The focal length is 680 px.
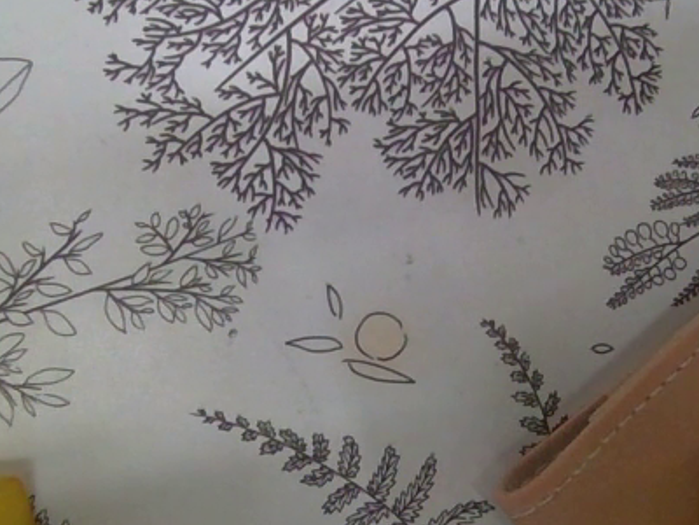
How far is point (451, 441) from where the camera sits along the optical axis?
10.1cm

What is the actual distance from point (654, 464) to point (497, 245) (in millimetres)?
37

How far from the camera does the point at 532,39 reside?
0.10 meters

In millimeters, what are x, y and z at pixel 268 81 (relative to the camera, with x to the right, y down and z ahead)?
(-12, -26, 99)

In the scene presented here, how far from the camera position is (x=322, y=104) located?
3.92 inches

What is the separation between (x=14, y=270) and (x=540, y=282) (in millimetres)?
76

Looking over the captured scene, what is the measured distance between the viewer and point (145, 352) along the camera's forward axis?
97mm

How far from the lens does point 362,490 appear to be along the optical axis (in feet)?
0.33

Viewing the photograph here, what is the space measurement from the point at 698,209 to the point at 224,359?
7.5 centimetres

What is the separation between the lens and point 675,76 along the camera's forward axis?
0.10m

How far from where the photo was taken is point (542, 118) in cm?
10.2

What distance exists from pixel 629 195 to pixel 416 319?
0.124ft

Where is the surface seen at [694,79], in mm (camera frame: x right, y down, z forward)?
(53, -28, 104)

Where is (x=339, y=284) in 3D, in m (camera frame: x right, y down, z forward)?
(-0.001, 0.003, 0.100)

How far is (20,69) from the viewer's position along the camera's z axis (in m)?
0.10

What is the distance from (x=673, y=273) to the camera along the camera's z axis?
103 millimetres

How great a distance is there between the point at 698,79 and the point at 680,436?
54 millimetres

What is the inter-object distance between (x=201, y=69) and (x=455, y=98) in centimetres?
3.7
